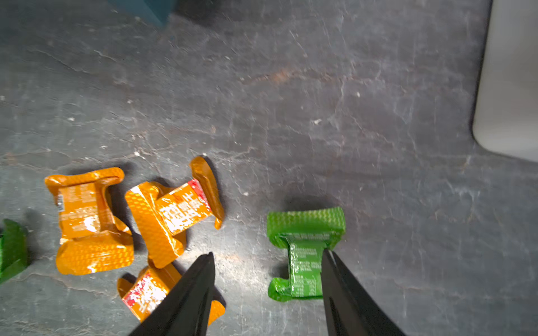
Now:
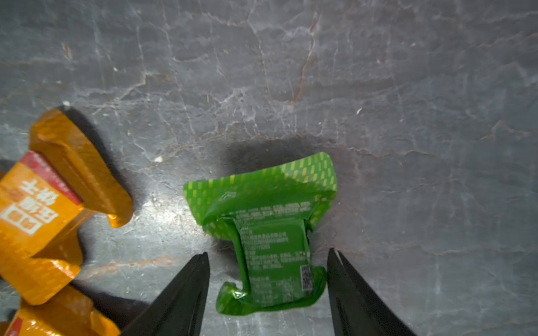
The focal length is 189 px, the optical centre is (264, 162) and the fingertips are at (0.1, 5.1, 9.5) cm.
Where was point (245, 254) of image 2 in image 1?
[291, 259]
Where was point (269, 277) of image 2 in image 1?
[303, 276]
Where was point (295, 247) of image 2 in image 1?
[319, 259]
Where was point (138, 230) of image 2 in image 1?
[223, 234]
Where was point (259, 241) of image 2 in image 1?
[300, 252]
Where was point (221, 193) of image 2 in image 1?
[282, 221]
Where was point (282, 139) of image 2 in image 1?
[317, 196]
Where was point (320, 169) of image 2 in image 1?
[337, 216]
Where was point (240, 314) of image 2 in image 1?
[280, 299]
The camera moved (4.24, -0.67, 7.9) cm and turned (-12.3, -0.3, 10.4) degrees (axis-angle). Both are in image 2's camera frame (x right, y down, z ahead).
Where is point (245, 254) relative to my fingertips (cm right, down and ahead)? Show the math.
Match in image 1: (291, 259)
Lens distortion: small
Corrected for the turn = (291, 259) rotated by (12.3, 0.3, -10.4) degrees = (302, 207)
Parallax in x = 302 - 245 = 57 px
Pixels from centre = 302 - 264 = 38 px
Depth = (focal length * move right - pixels from centre * move ahead) / parallax = (189 * 4.24 - 38 * 7.9) / 57 = (801.36 - 300.2) / 57 = 501.16 / 57 = 8.8 cm
Right of the camera: about -0.9 cm
Down from the camera: about 4.0 cm
From the fingertips = (right, down, depth) - fingertips = (-0.9, 4.0, 8.8) - (0.1, 5.1, 9.5) = (-1.0, -1.1, -0.7) cm
Between the fingers? maybe
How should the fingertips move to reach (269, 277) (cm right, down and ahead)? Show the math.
Match in image 1: (303, 276)
Lens distortion: small
Corrected for the turn = (303, 276) rotated by (12.3, 0.3, -10.4) degrees = (315, 219)
Parallax in y = 219 - 277 = -58 px
Pixels from centre = 219 - 162 = 57 px
Depth = (focal length * move down - pixels from centre * move ahead) / parallax = (189 * (-0.67) - 57 * 7.9) / (-58) = (-126.63 - 450.3) / (-58) = -576.93 / (-58) = 9.9 cm
Right of the camera: about 0.3 cm
Down from the camera: about 5.7 cm
From the fingertips = (right, down, depth) - fingertips = (0.3, 5.7, 9.9) - (0.1, 5.1, 9.5) = (0.2, 0.6, 0.4) cm
Between the fingers? yes
